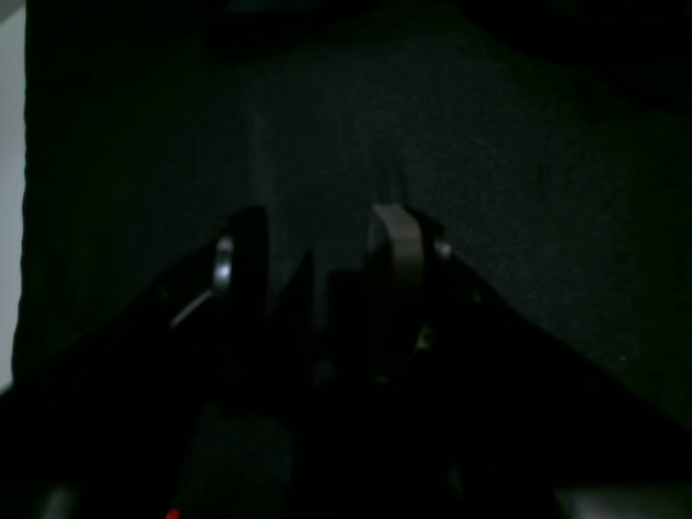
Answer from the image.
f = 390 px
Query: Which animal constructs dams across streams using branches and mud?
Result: The beaver constructs dams across streams using branches and mud.
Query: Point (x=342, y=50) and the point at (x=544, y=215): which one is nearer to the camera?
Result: Of point (x=342, y=50) and the point at (x=544, y=215), the camera is closer to the point at (x=544, y=215).
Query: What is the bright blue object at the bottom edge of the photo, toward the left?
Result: It is red, not blue.
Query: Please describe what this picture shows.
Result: The picture shows a dim view of a dark, textured surface with black gripper parts in the foreground, a pale strip along the left edge and a small spot of red at the bottom.
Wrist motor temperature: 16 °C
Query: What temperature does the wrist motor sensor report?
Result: The wrist motor sensor reports a temperature of 16 °C.
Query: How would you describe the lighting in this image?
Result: The image is very dark and underexposed, so few details can be made out.
